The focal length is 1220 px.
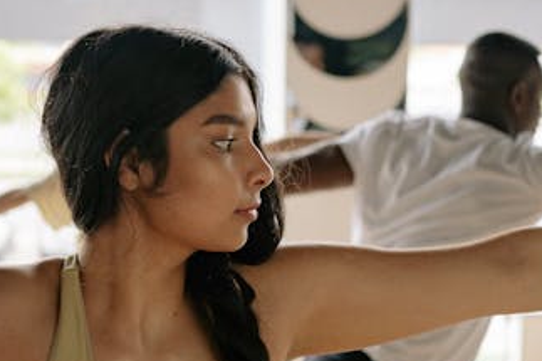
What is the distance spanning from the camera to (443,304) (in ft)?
4.15

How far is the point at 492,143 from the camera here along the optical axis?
7.84ft

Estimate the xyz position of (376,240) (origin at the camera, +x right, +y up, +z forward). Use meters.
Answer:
(0.21, -0.12, 2.37)

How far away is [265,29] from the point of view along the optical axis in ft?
16.2

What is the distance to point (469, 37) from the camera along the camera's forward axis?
16.6 ft

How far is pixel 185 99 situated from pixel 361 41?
3.53m

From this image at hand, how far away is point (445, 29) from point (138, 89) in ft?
13.1

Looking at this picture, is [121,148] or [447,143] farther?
[447,143]

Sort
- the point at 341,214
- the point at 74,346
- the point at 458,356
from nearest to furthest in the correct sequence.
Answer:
the point at 74,346
the point at 458,356
the point at 341,214

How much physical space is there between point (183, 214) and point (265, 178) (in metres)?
0.09

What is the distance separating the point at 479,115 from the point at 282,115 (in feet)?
7.34

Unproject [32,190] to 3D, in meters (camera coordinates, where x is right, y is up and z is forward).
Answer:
(-0.55, -0.02, 2.81)

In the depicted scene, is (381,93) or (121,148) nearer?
(121,148)

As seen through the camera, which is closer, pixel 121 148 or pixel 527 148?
pixel 121 148

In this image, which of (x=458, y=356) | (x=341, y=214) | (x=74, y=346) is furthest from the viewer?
(x=341, y=214)

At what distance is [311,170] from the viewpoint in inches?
92.3

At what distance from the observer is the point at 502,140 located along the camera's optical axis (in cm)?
241

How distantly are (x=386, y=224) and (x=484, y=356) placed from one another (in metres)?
2.94

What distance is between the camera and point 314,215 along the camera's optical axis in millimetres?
4573

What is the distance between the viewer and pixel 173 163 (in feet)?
3.74

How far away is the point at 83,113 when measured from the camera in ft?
3.75

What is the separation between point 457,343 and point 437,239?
0.21 metres

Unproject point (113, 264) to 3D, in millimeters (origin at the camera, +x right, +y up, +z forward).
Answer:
(-156, -83, 1205)
